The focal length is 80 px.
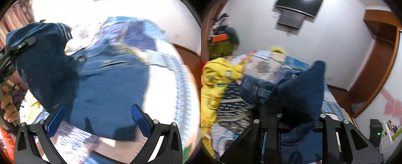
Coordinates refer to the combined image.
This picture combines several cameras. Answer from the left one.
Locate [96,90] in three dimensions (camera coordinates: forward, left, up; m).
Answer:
(0.213, 0.004, -0.019)

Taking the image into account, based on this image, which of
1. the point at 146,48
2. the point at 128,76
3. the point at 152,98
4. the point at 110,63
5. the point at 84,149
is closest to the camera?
the point at 84,149

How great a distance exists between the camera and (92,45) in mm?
415

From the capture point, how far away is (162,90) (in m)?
0.162

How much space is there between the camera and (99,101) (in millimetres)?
194

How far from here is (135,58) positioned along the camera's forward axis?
21.2 cm

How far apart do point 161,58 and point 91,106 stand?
0.337 meters

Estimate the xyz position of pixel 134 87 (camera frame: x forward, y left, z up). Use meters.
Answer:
(0.188, -0.094, -0.010)

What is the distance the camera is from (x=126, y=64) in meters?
0.218

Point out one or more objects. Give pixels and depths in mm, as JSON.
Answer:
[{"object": "dark blue denim jacket", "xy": [108, 88], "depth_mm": 207}, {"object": "patchwork bedspread", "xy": [144, 38], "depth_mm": 340}]

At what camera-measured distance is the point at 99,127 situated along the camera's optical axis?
0.517 ft

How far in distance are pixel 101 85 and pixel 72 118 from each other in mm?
122

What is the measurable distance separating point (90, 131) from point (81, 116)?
4.6cm

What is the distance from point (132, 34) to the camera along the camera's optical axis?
0.343 meters

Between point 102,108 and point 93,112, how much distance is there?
0.082 ft

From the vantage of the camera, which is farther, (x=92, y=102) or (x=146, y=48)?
(x=146, y=48)

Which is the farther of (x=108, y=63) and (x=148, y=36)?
(x=148, y=36)

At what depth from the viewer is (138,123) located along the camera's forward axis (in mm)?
79
